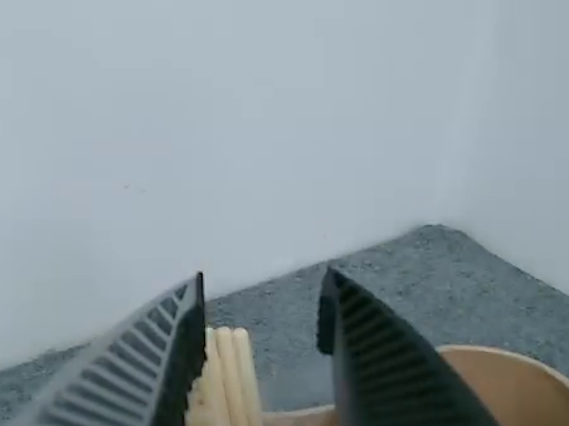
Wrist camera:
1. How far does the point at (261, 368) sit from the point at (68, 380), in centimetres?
The vector from the point at (68, 380) to the point at (261, 368) has a length of 38.9 centimetres.
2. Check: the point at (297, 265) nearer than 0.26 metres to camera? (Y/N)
N
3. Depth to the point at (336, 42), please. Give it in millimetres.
From the lens, the point at (336, 42) is about 506 millimetres away.
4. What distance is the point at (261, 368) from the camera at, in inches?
From where the picture was taken, the point at (261, 368) is about 18.4 inches away.
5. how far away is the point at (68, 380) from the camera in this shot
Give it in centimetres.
The camera sees the point at (68, 380) at a depth of 9.1 centimetres.
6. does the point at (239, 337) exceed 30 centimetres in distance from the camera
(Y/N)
N
